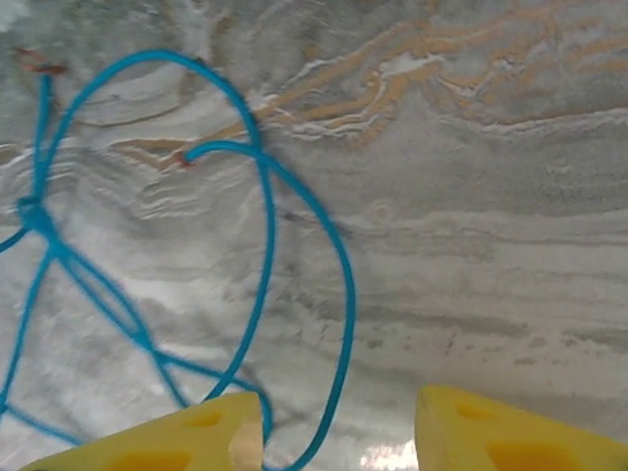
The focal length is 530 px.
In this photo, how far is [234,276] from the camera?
115 millimetres

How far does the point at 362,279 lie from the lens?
0.10 metres

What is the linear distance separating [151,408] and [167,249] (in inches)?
1.59

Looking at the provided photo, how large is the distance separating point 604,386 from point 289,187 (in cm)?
6.7

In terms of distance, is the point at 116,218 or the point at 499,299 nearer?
the point at 499,299

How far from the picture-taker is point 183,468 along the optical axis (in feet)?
0.24

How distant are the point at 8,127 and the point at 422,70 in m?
0.11

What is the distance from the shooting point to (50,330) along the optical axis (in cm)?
14.2

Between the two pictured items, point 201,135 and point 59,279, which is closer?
point 201,135

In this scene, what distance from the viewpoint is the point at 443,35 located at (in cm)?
9.0

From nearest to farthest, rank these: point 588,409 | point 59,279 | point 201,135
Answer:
1. point 588,409
2. point 201,135
3. point 59,279

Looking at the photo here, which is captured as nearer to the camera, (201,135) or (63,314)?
(201,135)

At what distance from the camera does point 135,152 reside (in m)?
0.12

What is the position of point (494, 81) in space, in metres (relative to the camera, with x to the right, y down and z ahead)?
(0.031, -0.026, 0.088)

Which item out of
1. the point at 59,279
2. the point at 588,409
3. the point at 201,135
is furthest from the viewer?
the point at 59,279

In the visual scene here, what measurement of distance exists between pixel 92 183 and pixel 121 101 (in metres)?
0.02

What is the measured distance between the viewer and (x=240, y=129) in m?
0.11

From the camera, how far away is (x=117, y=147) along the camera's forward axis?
0.12 metres

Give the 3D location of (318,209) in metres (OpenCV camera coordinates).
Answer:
(0.001, -0.005, 0.098)

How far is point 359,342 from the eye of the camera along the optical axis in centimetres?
10.5

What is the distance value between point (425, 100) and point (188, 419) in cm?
6.6

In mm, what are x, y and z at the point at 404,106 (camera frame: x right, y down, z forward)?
(17, -24, 95)
